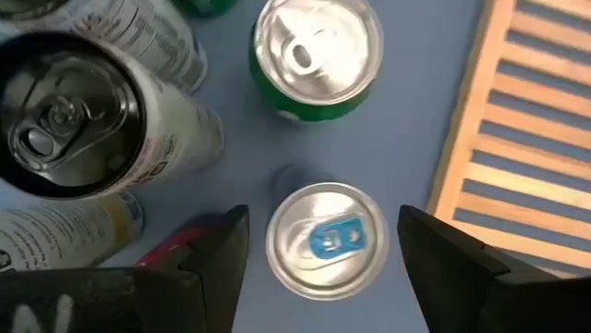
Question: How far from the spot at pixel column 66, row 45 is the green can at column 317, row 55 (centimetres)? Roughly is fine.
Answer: 9 centimetres.

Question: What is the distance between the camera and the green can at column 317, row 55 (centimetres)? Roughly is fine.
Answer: 12 centimetres.

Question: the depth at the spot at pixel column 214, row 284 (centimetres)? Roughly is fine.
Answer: 7 centimetres.

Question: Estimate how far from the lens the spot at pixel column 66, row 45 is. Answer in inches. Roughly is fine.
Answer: 4 inches.

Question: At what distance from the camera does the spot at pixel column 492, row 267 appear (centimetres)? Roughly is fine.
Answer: 6 centimetres.

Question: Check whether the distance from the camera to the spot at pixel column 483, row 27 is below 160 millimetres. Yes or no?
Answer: No.

